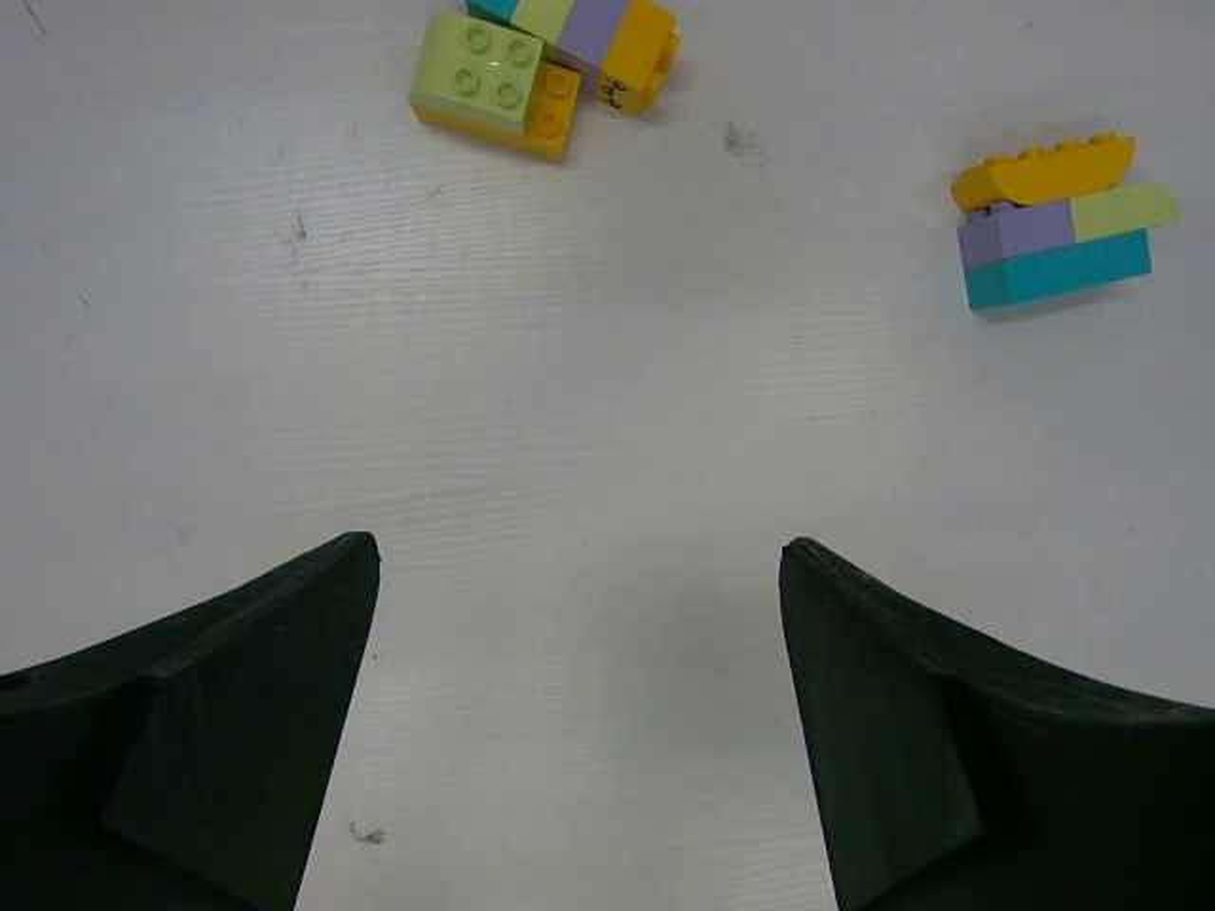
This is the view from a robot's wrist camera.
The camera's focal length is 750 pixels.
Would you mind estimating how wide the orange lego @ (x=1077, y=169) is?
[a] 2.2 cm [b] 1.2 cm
[a]
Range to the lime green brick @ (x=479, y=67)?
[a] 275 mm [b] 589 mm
[a]
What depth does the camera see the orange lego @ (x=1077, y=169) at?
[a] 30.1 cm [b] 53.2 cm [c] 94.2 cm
[a]
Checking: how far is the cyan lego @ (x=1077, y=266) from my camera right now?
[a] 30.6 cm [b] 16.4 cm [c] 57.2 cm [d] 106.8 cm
[a]
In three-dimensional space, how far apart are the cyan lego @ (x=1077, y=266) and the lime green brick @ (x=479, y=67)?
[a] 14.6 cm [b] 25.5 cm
[b]
